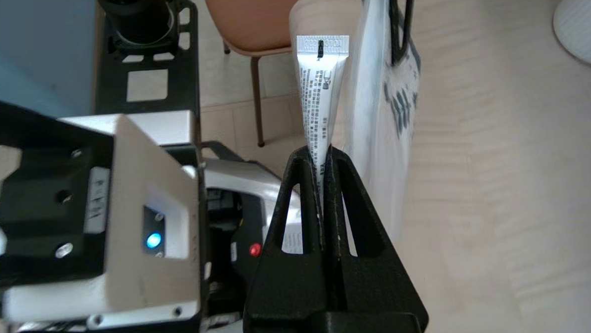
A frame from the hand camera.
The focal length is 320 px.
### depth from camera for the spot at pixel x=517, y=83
Roughly 31.1 cm.

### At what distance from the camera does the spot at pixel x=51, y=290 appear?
The depth is 18.5 cm.

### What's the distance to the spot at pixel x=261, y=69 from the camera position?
It's about 122.9 cm away.

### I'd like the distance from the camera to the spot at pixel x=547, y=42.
Depth: 32.5 cm.

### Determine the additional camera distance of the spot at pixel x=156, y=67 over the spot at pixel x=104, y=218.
30.3 cm more distance.

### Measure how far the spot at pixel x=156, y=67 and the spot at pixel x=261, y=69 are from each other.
Approximately 76.3 cm.

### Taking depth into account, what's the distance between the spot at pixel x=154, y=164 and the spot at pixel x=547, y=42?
Approximately 40.4 cm.

